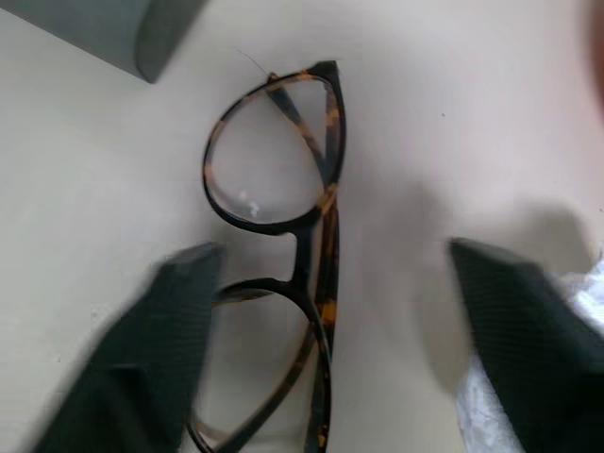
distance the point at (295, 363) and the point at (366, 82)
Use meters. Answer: 0.103
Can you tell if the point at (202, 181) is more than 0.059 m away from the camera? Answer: yep
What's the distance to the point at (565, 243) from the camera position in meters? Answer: 0.142
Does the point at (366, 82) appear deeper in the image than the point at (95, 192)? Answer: yep
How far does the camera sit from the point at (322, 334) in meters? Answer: 0.119
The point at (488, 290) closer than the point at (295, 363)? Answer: yep
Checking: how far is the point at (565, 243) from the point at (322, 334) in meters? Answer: 0.102
